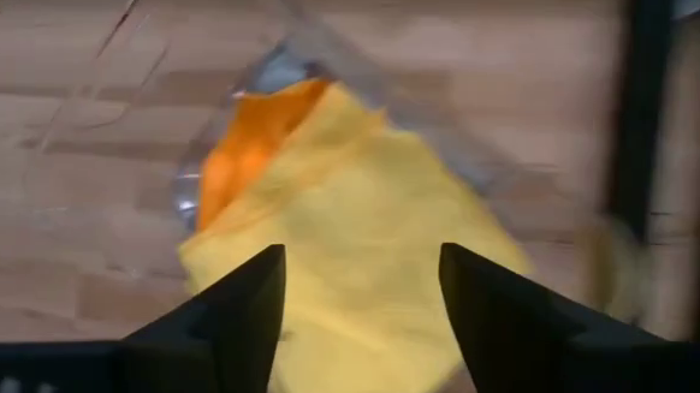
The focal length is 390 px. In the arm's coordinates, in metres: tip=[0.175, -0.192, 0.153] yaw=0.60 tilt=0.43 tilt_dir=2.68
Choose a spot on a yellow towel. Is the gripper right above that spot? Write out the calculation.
Yellow towel: at (359, 216)
Spot straight below the gripper: (395, 228)
Error right in the image: about -0.021 m
Error up in the image: about 0.007 m
Image right, in the arm's axes = (cos(yaw), sin(yaw)) = (cos(0.60), sin(0.60)) = (0.825, 0.565)
Image up, in the arm's axes = (-sin(yaw), cos(yaw)) = (-0.565, 0.825)
Move = error right * image right + error up * image up = -0.021 * (0.825, 0.565) + 0.007 * (-0.565, 0.825) = (-0.021, -0.006) m
Target = tip + move = (0.175, -0.192) + (-0.021, -0.006) = (0.154, -0.198) m
Length of the move = sqrt((-0.021)^2 + (-0.006)^2) = 0.022 m
Lined up (within 0.02 m)? 0.022 >= 0.02, so no
